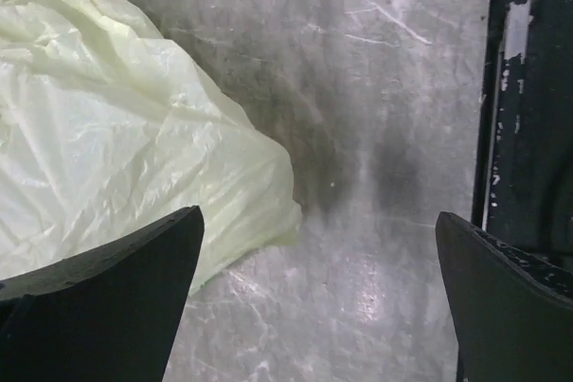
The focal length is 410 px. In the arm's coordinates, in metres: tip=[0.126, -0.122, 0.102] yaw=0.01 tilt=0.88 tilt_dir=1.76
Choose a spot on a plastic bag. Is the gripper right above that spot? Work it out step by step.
Plastic bag: at (95, 136)
Spot straight below the gripper: (359, 196)
Gap right in the picture ≈ -0.106 m
Gap up in the picture ≈ 0.031 m
Picture right, in the arm's axes = (cos(yaw), sin(yaw)) = (cos(0.01), sin(0.01)) = (1.000, 0.010)
Picture up, in the arm's axes = (-sin(yaw), cos(yaw)) = (-0.010, 1.000)
Move = gap right × picture right + gap up × picture up = -0.106 × (1.000, 0.010) + 0.031 × (-0.010, 1.000) = (-0.106, 0.030) m
Goal = tip + move = (0.126, -0.122) + (-0.106, 0.030) = (0.020, -0.092) m
Distance to move = √((-0.106)² + 0.030²) = 0.110 m
Lined up (within 0.02 m)? 0.110 ≥ 0.02, so no
